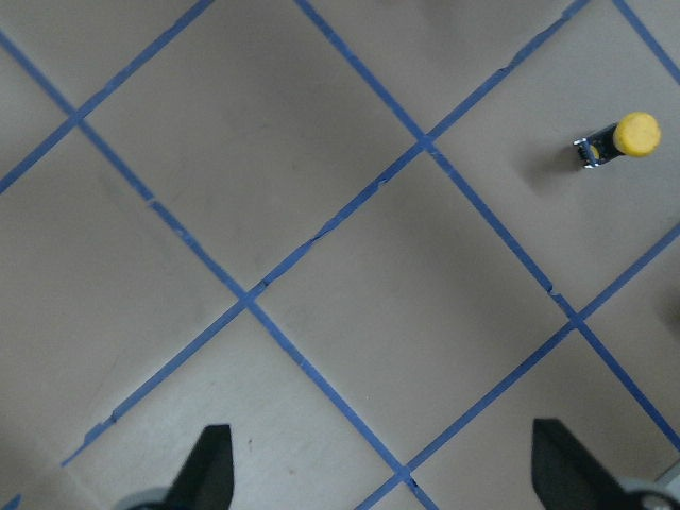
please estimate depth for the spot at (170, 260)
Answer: 0.486 m.
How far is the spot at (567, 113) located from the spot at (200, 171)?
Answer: 0.371 m.
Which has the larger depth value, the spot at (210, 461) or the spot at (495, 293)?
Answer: The spot at (495, 293).
